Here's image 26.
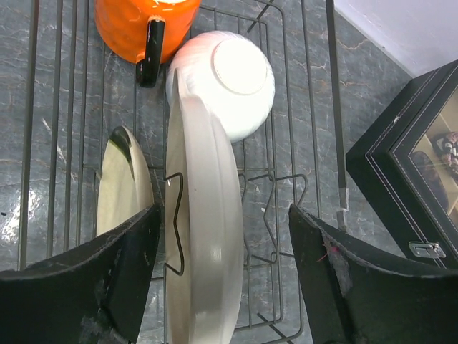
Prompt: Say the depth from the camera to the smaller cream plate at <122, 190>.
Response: The camera is 223mm from the smaller cream plate at <122, 190>.

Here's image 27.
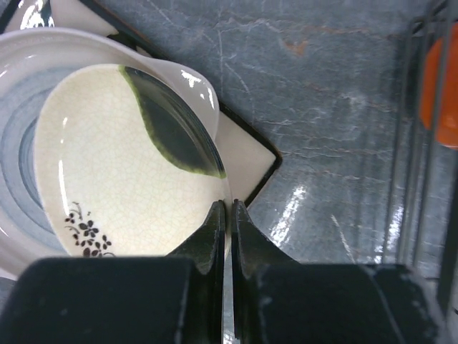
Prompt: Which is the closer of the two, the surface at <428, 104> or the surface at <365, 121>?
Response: The surface at <428, 104> is nearer.

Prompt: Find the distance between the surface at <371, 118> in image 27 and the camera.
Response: It's 217mm away.

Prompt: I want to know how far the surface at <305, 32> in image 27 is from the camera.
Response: Depth: 204mm.

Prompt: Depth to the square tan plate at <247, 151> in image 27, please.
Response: Around 205mm.

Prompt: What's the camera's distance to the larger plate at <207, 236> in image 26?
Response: It's roughly 119mm from the lens.

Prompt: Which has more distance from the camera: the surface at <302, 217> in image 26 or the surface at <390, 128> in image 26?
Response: The surface at <390, 128> in image 26 is the more distant one.

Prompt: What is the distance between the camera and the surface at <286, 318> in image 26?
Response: I'd say 341mm.

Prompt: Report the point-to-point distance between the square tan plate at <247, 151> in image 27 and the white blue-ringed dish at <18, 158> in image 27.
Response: Best guess: 166mm.

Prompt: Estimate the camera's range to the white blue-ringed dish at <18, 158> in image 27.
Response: The white blue-ringed dish at <18, 158> in image 27 sits about 201mm away.

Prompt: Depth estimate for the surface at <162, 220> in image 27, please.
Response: It's about 183mm away.

